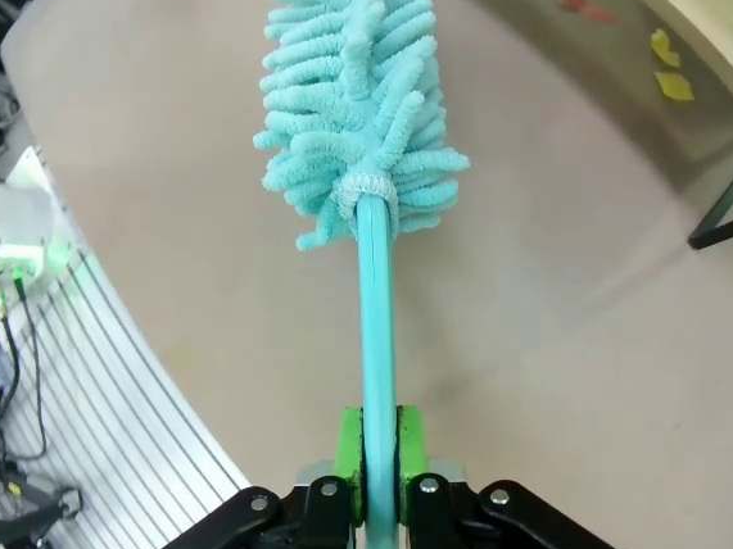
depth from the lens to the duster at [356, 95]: 14.6 cm
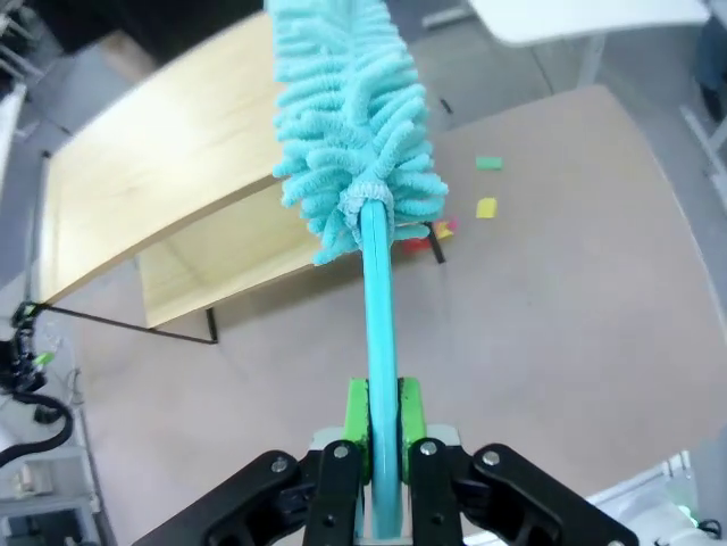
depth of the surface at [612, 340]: 46.4 cm
